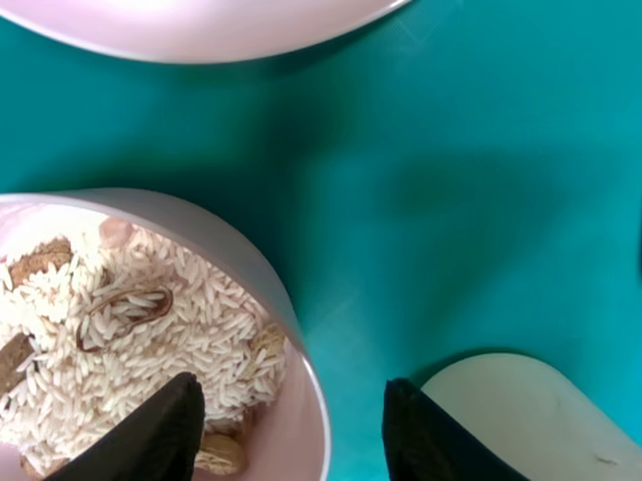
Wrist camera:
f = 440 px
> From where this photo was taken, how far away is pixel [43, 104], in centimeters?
Approximately 11.8cm
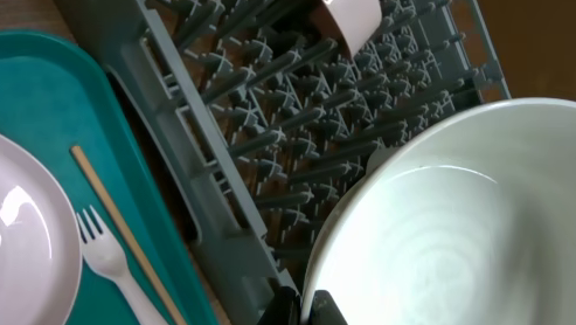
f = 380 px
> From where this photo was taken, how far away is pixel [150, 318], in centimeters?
Approximately 28.8cm
